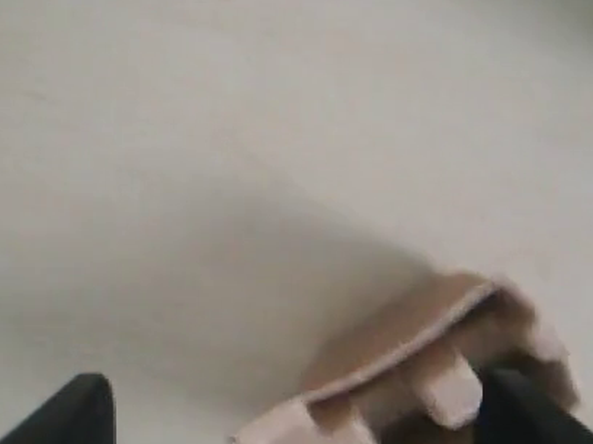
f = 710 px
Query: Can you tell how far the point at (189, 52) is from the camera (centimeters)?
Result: I'd say 29.4 centimeters.
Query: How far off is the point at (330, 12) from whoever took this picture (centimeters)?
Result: Maybe 29.4 centimeters.
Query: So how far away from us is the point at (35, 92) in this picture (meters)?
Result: 0.295 meters.
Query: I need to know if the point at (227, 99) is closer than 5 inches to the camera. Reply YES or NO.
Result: NO
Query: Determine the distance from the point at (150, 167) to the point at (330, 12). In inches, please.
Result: About 3.9 inches, straight-line.
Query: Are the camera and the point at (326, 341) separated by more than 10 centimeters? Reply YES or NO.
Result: YES
